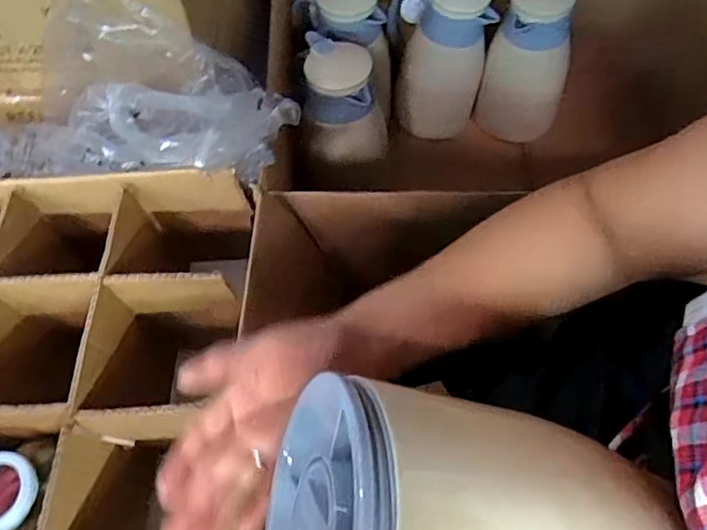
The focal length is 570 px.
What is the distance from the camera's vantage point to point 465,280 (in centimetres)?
38.2

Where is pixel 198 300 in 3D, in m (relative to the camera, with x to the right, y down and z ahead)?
(-0.146, 0.033, 0.539)

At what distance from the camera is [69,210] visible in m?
0.589

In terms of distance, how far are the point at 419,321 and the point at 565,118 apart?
78.2 centimetres

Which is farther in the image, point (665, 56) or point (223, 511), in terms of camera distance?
point (665, 56)

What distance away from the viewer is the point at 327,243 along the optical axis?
0.664 metres

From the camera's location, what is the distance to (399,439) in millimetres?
272

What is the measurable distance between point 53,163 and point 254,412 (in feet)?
1.203

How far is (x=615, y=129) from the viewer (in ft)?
3.372

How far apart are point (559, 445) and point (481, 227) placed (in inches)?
6.21

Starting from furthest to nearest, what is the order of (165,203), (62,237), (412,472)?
(62,237)
(165,203)
(412,472)

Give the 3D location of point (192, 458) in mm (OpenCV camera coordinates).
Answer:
(-92, 110, 334)

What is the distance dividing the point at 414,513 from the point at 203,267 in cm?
50.9

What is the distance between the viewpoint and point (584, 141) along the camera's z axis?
3.418 feet

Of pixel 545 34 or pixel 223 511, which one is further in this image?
pixel 545 34

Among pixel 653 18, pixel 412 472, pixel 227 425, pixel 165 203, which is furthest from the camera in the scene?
pixel 653 18

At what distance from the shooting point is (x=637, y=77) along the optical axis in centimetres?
97.0

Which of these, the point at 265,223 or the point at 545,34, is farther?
the point at 545,34

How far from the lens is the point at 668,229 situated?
13.30 inches

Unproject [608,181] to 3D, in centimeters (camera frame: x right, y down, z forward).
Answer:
(17.1, -5.6, 38.7)

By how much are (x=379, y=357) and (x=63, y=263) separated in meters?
0.503

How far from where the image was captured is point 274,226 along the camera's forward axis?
58.9 cm

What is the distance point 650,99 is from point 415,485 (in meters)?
0.959
